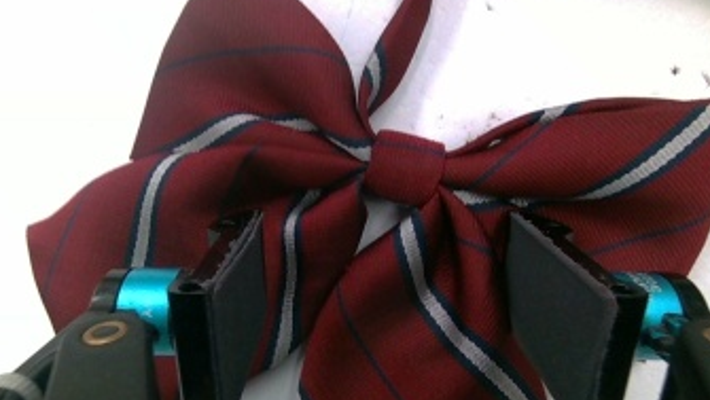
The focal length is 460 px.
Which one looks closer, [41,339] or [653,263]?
[653,263]

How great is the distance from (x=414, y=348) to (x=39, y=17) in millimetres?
136

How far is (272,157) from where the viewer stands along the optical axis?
0.101 m

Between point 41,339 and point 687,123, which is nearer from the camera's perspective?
point 687,123

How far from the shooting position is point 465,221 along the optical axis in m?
0.097

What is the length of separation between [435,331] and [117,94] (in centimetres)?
10.3

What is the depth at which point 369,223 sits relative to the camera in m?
0.111

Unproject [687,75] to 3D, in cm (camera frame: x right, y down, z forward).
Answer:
(8.0, -3.0, 11.4)

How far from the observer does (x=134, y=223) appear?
10.6 centimetres

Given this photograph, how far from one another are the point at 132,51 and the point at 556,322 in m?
0.122

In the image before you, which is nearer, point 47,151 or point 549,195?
point 549,195

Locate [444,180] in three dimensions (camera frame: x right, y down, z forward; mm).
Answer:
(19, -4, 98)

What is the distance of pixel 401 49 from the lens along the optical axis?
112 mm

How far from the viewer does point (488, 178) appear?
0.317ft

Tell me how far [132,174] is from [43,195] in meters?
0.034

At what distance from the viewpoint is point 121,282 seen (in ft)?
0.237

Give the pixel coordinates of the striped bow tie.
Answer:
(388, 233)

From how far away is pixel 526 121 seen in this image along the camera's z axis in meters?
0.098
